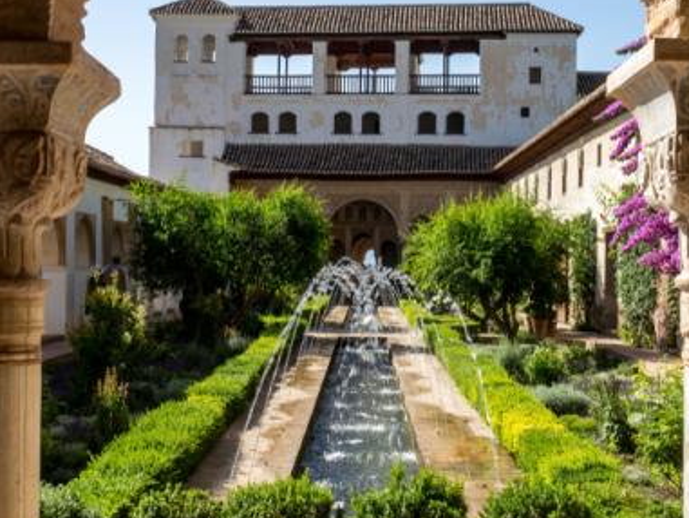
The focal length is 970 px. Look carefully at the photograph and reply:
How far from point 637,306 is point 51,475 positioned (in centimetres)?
1458

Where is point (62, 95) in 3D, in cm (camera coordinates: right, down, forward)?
(-95, -55, 325)

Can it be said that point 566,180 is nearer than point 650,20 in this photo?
No

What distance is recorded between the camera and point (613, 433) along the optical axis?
34.1 feet

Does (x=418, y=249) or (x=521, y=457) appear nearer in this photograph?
(x=521, y=457)

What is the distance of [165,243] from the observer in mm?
21380

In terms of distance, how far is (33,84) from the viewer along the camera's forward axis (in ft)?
10.5

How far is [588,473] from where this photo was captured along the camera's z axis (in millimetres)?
7913

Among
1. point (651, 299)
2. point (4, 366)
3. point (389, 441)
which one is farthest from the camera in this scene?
point (651, 299)

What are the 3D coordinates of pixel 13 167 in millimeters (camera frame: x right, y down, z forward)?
(-1105, -306, 3219)

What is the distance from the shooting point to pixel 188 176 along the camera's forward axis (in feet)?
130

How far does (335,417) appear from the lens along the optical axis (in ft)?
45.5

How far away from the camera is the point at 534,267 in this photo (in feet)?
66.2

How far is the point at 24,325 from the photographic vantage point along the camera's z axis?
129 inches

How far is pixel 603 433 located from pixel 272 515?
19.2 feet

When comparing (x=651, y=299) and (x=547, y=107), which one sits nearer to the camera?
(x=651, y=299)

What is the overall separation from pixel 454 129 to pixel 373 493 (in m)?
35.9

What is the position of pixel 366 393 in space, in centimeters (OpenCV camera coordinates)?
(36, 221, 1598)

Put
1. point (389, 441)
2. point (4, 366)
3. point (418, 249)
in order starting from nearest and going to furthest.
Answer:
1. point (4, 366)
2. point (389, 441)
3. point (418, 249)

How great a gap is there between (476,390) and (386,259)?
27.1 meters

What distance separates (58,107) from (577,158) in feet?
77.8

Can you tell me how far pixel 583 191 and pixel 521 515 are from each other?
20536 mm

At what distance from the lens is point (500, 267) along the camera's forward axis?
1994 centimetres
